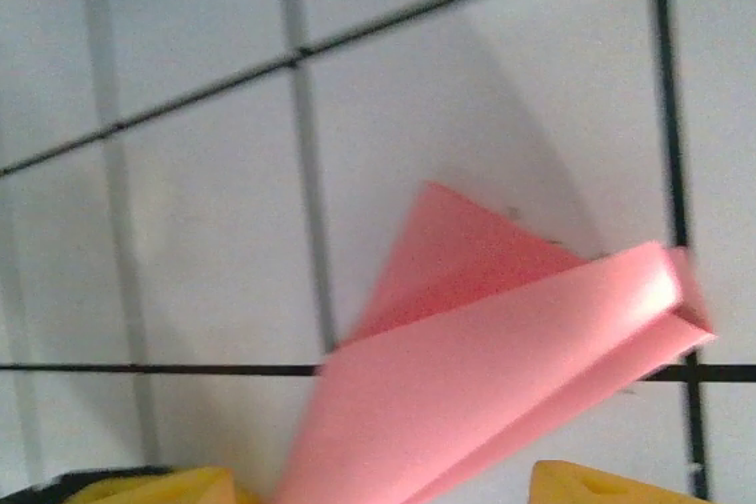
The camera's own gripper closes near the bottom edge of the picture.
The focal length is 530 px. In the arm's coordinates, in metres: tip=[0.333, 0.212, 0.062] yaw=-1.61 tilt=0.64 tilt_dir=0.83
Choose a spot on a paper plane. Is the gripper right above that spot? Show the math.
Paper plane: pixel (475, 399)
Where the gripper would land: (478, 414)
Offset right in the picture ≈ 0.000 m
Offset up in the picture ≈ 0.004 m
Picture right, in the arm's axes = (cos(yaw), sin(yaw)) = (cos(-1.61), sin(-1.61)) = (-0.039, -0.999)
Picture up, in the arm's axes = (-sin(yaw), cos(yaw)) = (0.999, -0.039)
Move = offset right * picture right + offset up * picture up = 0.000 * (-0.039, -0.999) + 0.004 * (0.999, -0.039) = (0.004, 0.000) m
Goal = tip + move = (0.333, 0.212) + (0.004, 0.000) = (0.337, 0.212) m
Length of the move = sqrt(0.004^2 + 0.000^2) = 0.004 m
Lined up (within 0.02 m)? 0.004 < 0.02, so yes
